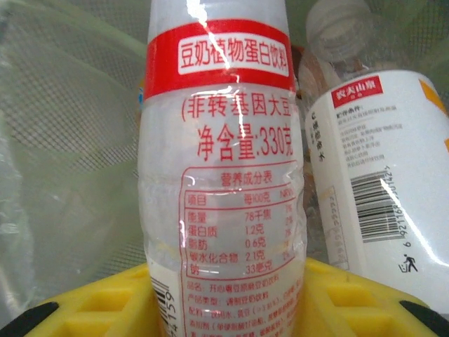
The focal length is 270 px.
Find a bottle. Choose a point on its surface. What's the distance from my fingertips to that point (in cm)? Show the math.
Where the fingertips would meet: at (228, 272), depth ~ 9.3 cm
Bottle: at (222, 182), depth ~ 6.1 cm
Ahead = object depth - fingertip depth = 6.1 - 9.3 = -3.2 cm
Right of the fingertips ~ -0.2 cm
Down from the fingertips ~ -3.2 cm
Straight-line distance = sqrt(ahead**2 + right**2 + down**2) = sqrt((-3.2)**2 + (-0.2)**2 + (-3.2)**2) = 4.5 cm
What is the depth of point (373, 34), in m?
0.17
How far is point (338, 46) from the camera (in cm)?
17.6
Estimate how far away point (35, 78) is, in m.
0.14
